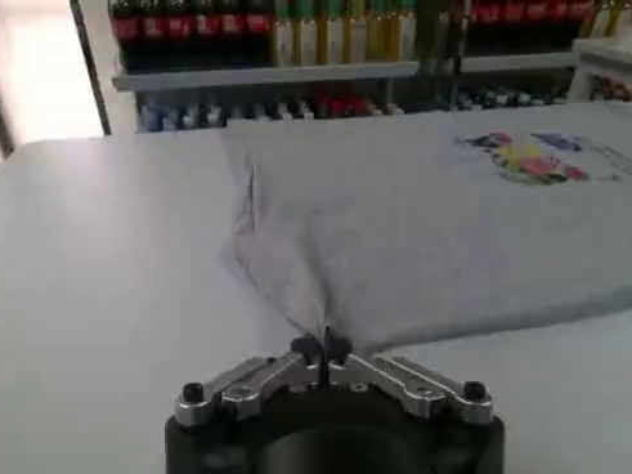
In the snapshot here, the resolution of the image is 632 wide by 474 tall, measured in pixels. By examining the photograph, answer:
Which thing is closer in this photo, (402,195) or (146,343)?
(146,343)

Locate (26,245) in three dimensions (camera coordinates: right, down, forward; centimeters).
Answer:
(-20.3, 0.6, 28.5)

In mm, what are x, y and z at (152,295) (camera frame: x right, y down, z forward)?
(-96, 34, 244)

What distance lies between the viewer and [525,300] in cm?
25.0

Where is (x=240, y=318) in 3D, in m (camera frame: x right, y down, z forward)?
(-0.042, 0.045, 0.230)

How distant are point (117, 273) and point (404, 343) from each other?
0.18m

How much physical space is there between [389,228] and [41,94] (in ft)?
6.31

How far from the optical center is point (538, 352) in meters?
0.21

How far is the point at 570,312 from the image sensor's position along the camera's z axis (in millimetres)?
246

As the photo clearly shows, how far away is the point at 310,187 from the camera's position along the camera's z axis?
0.37 metres

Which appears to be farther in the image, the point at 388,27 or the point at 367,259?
the point at 388,27

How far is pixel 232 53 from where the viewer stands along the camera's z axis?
1.18m

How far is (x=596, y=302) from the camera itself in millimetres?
252

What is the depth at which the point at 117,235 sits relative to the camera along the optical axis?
0.972ft

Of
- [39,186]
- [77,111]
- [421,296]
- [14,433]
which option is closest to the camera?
[14,433]

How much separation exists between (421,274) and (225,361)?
0.439 feet

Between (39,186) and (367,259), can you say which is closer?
(367,259)

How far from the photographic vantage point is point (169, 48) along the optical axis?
1143mm

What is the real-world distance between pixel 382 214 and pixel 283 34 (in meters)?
1.02

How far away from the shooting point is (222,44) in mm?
1163

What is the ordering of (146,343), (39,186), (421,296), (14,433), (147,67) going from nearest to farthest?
(14,433), (146,343), (421,296), (39,186), (147,67)

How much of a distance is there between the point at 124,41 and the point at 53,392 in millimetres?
1162

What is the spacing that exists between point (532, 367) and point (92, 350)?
0.715 ft
